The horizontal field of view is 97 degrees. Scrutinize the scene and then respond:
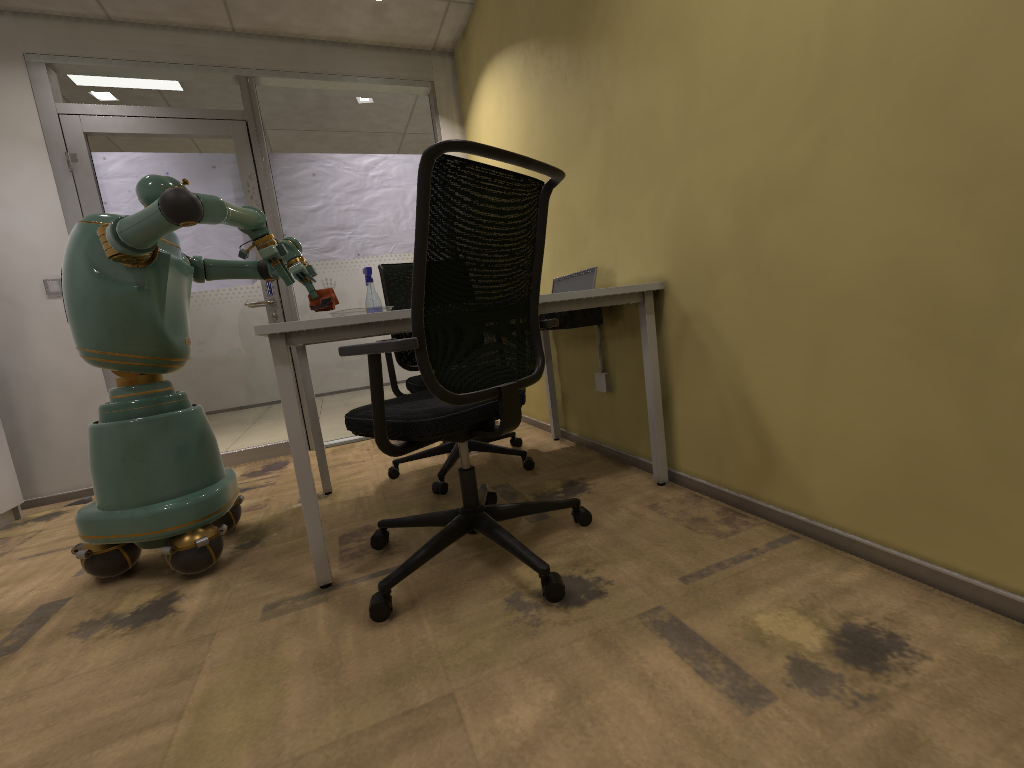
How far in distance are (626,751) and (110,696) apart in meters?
1.08

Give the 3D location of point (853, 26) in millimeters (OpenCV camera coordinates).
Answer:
(723, -757, 961)

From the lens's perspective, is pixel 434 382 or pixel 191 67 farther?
pixel 191 67

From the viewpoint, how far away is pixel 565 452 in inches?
90.76

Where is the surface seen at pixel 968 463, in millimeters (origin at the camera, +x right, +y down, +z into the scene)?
(910, 158, 904)

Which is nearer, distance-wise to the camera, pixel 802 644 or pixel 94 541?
pixel 802 644

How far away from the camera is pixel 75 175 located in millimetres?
2502

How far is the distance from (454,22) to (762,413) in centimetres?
304.4

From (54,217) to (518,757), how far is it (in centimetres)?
341.5

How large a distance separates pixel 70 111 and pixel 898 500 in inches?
157.25

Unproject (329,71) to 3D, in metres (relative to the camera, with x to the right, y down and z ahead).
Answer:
(-1.172, -2.007, 2.912)

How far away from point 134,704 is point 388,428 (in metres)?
0.76

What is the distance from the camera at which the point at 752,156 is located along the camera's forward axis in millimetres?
1224

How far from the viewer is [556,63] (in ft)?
6.63

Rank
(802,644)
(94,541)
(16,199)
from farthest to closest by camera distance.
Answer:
1. (16,199)
2. (94,541)
3. (802,644)

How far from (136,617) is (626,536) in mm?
1425

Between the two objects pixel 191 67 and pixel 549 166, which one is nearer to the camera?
pixel 549 166

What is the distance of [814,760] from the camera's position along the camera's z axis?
66.3cm

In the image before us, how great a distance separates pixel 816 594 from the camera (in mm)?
1016

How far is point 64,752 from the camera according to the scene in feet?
2.78

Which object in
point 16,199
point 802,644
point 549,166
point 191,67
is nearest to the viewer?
point 802,644

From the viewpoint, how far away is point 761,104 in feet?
3.86

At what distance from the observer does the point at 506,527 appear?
1546mm
